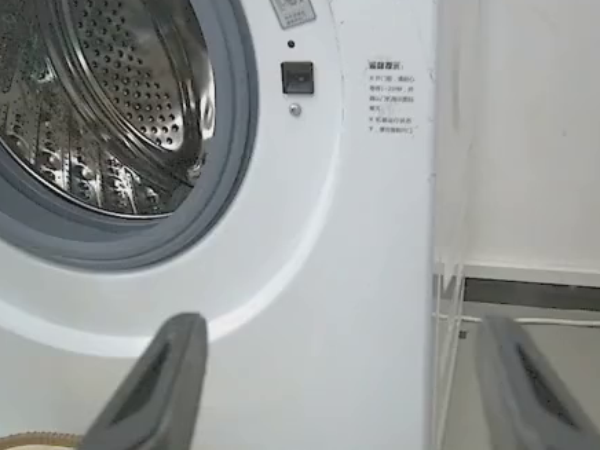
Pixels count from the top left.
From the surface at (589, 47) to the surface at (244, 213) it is sixty centimetres.
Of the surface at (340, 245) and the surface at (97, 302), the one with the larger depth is the surface at (97, 302).
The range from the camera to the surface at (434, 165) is forty-six centimetres.
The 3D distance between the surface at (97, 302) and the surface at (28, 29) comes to twenty-nine centimetres.
